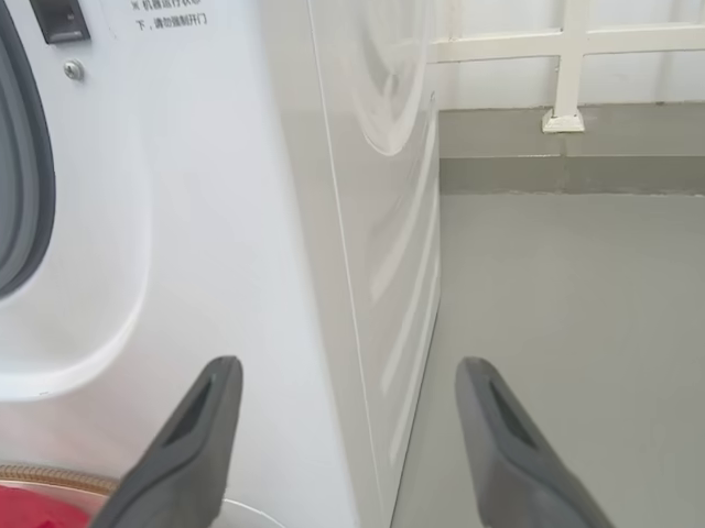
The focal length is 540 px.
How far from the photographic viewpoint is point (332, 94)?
24.8 centimetres

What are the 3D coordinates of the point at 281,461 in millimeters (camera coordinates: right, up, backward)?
(-44, -122, -325)

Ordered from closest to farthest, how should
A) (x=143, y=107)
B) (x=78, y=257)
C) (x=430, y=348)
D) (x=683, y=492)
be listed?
(x=143, y=107)
(x=78, y=257)
(x=683, y=492)
(x=430, y=348)

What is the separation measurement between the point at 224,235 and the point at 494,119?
2.813 feet

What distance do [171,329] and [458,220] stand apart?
2.231ft

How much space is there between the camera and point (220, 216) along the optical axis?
9.02 inches

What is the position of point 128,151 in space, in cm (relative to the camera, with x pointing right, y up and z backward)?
(-9.9, 5.0, -23.6)

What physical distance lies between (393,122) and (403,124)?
32 mm

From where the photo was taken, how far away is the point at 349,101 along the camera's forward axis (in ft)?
0.89

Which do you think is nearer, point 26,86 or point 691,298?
point 26,86

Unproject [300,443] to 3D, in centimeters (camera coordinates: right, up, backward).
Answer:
(-3.1, -10.5, -30.9)

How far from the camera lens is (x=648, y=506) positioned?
0.46 meters

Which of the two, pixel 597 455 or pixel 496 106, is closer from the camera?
pixel 597 455

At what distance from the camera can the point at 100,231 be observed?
0.28m

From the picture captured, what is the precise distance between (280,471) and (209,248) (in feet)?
0.55

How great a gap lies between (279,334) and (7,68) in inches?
6.71

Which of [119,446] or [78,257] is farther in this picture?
[119,446]

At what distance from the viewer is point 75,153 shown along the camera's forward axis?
0.829ft

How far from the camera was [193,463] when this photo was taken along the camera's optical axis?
73 mm

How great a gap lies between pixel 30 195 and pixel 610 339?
0.60 m

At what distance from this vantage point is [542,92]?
96.5cm

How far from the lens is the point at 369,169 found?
1.041 ft

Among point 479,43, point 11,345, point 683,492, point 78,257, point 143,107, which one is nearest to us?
point 143,107
